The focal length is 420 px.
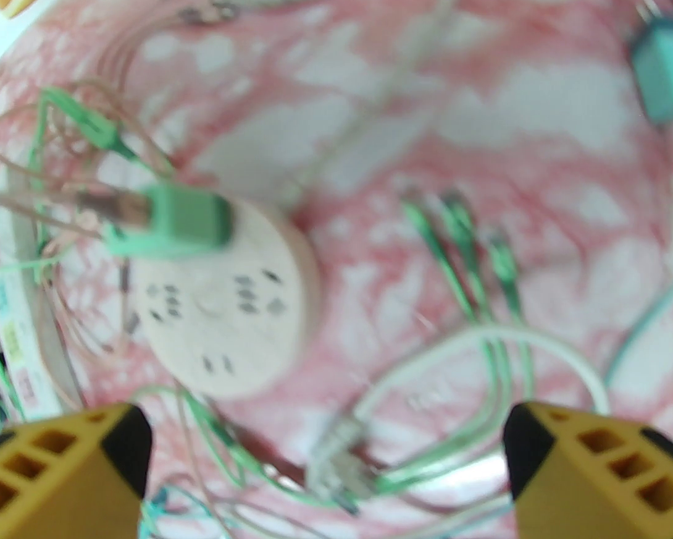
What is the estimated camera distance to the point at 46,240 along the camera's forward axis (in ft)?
0.900

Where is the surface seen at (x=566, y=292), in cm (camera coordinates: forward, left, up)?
(16.8, -10.6, -1.3)

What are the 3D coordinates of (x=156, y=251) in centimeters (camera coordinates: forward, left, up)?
(15.8, 7.4, 0.7)

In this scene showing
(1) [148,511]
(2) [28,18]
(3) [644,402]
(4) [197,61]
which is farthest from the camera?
(2) [28,18]

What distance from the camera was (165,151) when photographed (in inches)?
9.21

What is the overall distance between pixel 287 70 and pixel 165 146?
0.091m

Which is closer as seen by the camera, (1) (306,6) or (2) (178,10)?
(1) (306,6)

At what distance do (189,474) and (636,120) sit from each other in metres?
0.338

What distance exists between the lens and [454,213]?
18.1 centimetres

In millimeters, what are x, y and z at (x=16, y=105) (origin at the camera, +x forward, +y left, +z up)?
(307, 343, 167)

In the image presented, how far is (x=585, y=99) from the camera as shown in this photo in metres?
0.158

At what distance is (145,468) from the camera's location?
90mm

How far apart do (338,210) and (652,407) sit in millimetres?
199

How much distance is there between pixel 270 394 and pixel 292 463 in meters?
0.044

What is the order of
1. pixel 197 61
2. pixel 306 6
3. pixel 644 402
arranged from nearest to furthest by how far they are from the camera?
pixel 644 402 < pixel 306 6 < pixel 197 61

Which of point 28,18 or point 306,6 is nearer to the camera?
point 306,6

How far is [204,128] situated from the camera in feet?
0.733

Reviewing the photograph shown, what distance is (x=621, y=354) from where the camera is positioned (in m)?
0.159

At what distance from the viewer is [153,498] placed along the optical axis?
0.256 metres

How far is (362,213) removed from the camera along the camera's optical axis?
0.646 ft

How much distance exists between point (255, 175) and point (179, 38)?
123 mm

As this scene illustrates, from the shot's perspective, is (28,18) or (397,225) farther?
(28,18)

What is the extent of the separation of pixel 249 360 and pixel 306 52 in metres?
0.162
